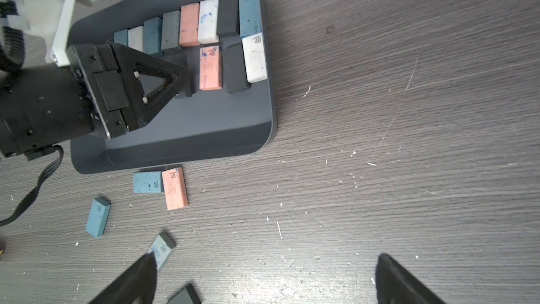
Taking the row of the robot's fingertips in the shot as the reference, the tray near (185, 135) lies above it.
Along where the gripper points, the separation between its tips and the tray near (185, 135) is 18 centimeters.
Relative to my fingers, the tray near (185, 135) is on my left.
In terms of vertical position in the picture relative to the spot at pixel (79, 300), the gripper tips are further up.
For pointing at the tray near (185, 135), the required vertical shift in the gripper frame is down.
